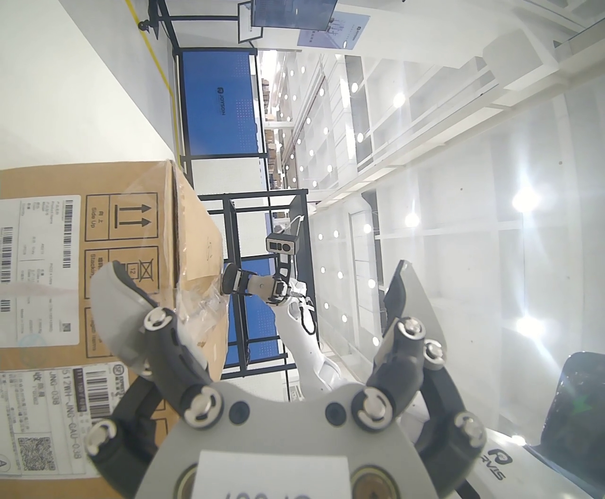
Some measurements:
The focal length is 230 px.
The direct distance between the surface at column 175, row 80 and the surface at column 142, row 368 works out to 3.90 m.
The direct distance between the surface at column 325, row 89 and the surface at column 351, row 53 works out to 1.74 m.
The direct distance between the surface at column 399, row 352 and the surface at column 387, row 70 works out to 5.56 m.
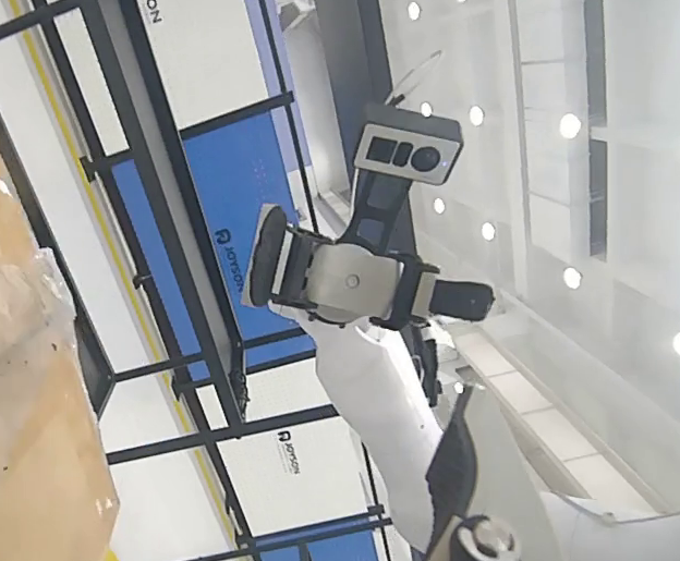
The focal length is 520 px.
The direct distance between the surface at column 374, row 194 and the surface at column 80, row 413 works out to 0.26 m.
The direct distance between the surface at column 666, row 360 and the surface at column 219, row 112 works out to 4.12 m.
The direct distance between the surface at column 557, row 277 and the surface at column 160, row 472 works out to 4.45 m.
